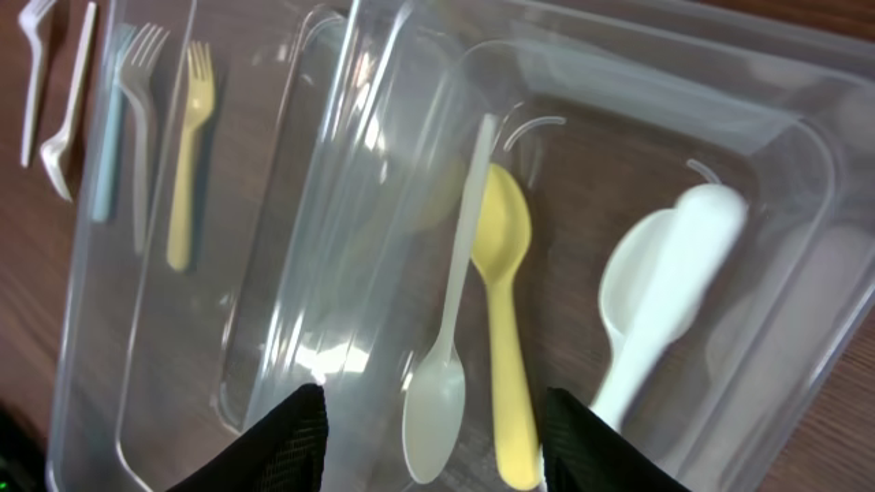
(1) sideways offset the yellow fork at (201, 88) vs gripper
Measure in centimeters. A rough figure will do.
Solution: left 16 centimeters
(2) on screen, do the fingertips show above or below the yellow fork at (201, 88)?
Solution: below
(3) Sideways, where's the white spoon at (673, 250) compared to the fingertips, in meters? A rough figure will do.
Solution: right 0.10 meters
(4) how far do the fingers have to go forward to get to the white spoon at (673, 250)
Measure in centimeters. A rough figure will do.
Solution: 9 centimeters
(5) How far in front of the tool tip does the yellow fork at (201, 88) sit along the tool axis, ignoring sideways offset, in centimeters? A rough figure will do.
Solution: 25 centimeters
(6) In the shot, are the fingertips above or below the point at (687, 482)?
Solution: above
